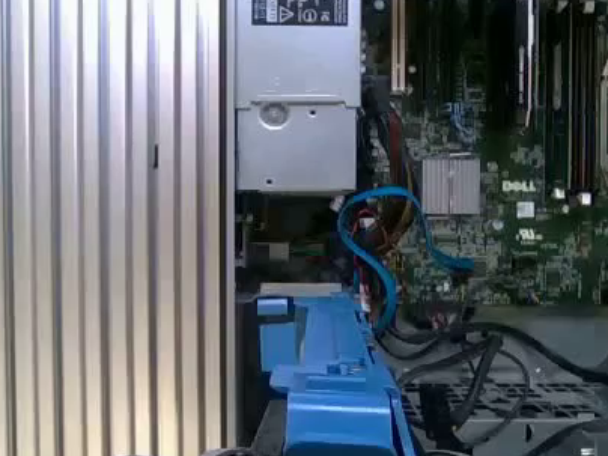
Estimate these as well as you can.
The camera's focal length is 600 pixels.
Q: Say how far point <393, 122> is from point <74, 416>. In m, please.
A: 0.334 metres
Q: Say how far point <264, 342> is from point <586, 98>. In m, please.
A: 0.315 metres
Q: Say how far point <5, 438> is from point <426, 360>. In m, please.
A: 0.342 metres
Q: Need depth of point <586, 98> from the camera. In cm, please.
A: 45.9 centimetres
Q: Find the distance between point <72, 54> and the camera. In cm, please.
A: 46.7 centimetres
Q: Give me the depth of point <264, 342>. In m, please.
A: 0.322 metres
